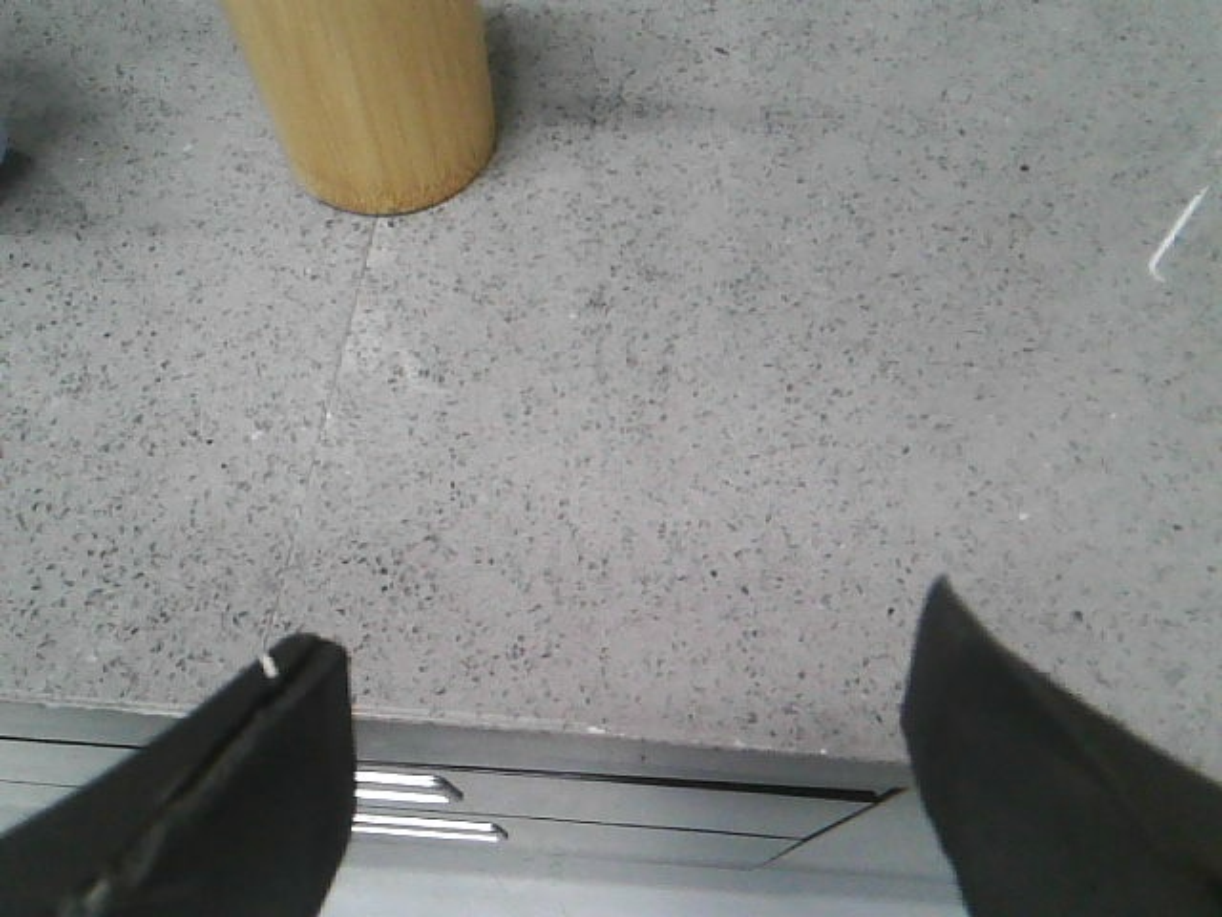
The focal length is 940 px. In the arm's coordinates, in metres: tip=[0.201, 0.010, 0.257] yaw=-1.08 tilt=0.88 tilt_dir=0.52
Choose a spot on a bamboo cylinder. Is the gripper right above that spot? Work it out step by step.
Bamboo cylinder: pixel (375, 86)
Where the gripper would land: (648, 844)
Offset right in the picture ≈ -0.077 m
Offset up in the picture ≈ 0.210 m
Picture right, in the arm's axes = (cos(yaw), sin(yaw)) = (cos(-1.08), sin(-1.08)) = (0.471, -0.882)
Picture up, in the arm's axes = (-sin(yaw), cos(yaw)) = (0.882, 0.471)
Move = offset right × picture right + offset up × picture up = -0.077 × (0.471, -0.882) + 0.210 × (0.882, 0.471) = (0.149, 0.167) m
New position = tip + move = (0.201, 0.010) + (0.149, 0.167) = (0.350, 0.177) m
Length of the move = √(0.149² + 0.167²) = 0.224 m
Lined up (within 0.02 m)? 0.224 ≥ 0.02, so no
